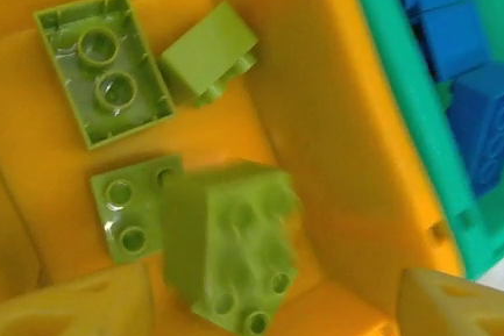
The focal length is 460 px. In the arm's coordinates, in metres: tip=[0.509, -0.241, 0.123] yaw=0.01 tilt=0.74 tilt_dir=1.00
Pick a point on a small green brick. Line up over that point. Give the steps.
Small green brick: at (128, 193)
Going straight down, the gripper lands at: (206, 259)
Gap right in the picture ≈ -0.017 m
Gap up in the picture ≈ 0.018 m
Picture right, in the arm's axes = (cos(yaw), sin(yaw)) = (cos(0.01), sin(0.01)) = (1.000, 0.010)
Picture up, in the arm's axes = (-sin(yaw), cos(yaw)) = (-0.010, 1.000)
Move = gap right × picture right + gap up × picture up = -0.017 × (1.000, 0.010) + 0.018 × (-0.010, 1.000) = (-0.017, 0.018) m
Target = tip + move = (0.509, -0.241) + (-0.017, 0.018) = (0.492, -0.223) m
Length of the move = √((-0.017)² + 0.018²) = 0.025 m
Lined up to begin with (within 0.02 m)? 0.025 ≥ 0.02, so no
